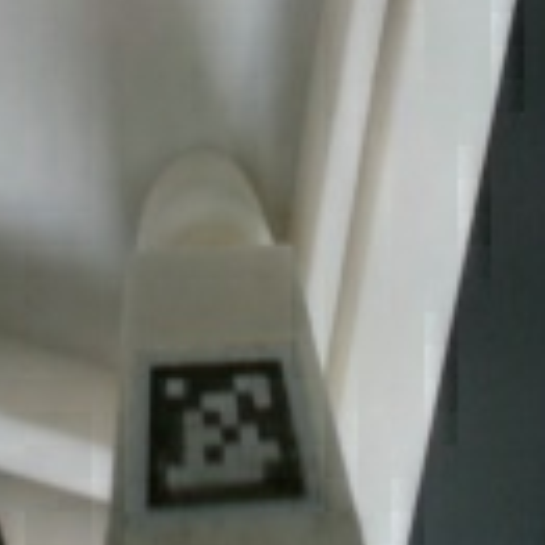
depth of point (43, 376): 5.8 in
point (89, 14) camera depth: 5.7 in
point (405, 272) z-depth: 5.5 in
